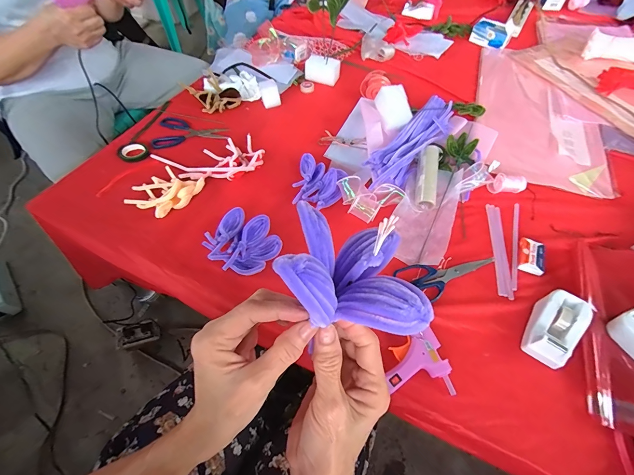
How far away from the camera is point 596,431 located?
0.374 meters

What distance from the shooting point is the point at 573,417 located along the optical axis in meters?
0.387

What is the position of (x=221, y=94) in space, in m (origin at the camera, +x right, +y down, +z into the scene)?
(-0.237, -0.357, 0.745)

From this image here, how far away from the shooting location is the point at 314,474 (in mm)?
201

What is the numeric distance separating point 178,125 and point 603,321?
91.4 centimetres

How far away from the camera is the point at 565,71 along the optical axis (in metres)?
0.809

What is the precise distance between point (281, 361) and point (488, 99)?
831 mm

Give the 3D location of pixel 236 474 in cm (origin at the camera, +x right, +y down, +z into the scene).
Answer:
(-10.9, 32.0, 40.3)

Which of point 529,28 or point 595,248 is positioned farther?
point 529,28

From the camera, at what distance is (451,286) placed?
48.5 centimetres

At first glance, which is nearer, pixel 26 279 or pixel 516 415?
pixel 516 415

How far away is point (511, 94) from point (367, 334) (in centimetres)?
82.5

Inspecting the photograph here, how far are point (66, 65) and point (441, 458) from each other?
1310 millimetres

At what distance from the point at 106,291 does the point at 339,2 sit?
109.3 cm

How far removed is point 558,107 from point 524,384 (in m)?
0.676

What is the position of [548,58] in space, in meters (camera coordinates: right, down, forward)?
(0.662, -0.512, 0.855)

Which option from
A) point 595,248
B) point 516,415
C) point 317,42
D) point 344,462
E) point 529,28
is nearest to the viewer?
point 344,462

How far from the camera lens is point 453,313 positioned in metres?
0.463

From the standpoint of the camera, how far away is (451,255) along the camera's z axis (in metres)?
0.516

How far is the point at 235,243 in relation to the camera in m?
0.505

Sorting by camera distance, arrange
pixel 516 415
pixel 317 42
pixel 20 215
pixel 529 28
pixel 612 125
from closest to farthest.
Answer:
pixel 516 415 → pixel 612 125 → pixel 317 42 → pixel 529 28 → pixel 20 215

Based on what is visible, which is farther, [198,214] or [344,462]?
[198,214]

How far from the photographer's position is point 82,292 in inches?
39.78
